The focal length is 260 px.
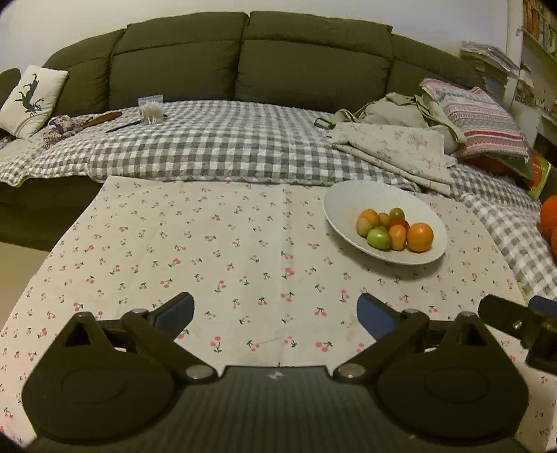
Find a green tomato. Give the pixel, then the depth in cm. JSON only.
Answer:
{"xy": [379, 238], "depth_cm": 33.7}

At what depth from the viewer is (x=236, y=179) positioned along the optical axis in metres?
0.49

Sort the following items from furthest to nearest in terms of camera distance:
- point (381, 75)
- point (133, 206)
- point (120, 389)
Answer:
point (381, 75) > point (133, 206) > point (120, 389)

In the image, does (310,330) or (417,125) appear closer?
(310,330)

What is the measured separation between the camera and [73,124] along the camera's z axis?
0.68 meters

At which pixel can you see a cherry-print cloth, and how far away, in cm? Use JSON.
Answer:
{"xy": [209, 251], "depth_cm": 35.6}

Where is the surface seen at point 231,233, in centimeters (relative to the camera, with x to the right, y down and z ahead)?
(-6.6, -0.1, 38.6)

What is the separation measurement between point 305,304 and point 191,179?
34.1cm

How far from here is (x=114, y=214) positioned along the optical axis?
15.85 inches

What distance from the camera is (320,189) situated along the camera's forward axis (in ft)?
1.61

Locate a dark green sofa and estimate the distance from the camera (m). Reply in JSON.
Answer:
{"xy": [244, 63], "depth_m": 0.846}

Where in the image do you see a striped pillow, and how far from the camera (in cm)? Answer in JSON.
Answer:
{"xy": [484, 118], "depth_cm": 53.3}

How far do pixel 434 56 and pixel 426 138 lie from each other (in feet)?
2.04

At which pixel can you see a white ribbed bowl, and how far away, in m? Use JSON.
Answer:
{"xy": [338, 209], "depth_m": 0.406}

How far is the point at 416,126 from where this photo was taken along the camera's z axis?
636mm

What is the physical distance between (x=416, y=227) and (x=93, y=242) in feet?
1.62

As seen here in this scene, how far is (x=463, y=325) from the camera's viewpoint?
0.232 ft

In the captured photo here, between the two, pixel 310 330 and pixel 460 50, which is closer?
pixel 310 330

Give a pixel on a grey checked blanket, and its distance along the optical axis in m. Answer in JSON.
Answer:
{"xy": [216, 146], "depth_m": 0.502}

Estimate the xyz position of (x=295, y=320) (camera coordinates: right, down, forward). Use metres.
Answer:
(0.022, 0.096, 0.278)

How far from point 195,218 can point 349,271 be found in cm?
25.1

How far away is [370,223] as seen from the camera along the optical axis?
36.7 cm

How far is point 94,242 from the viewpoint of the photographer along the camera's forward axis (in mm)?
344
